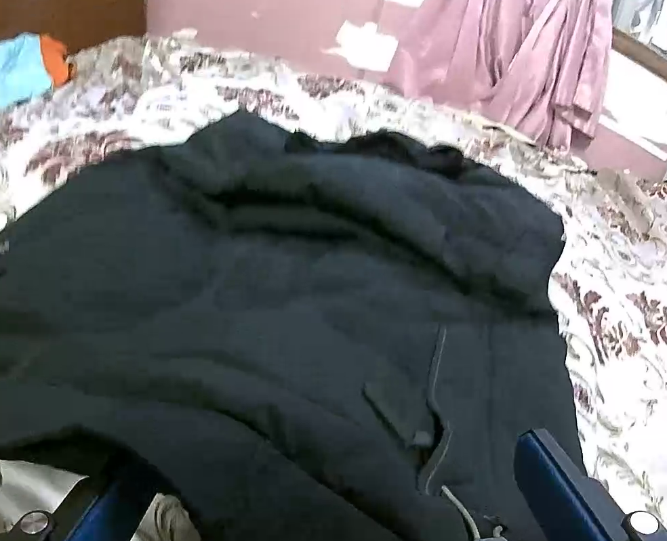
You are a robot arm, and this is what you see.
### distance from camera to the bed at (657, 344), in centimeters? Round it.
57 cm

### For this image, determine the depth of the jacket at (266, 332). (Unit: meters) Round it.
0.28 m

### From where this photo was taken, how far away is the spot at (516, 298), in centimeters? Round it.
36 cm

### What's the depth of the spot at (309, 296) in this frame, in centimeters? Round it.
32 cm

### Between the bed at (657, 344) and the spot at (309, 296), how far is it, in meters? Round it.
0.65 m

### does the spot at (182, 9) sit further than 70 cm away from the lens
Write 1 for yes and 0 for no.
1

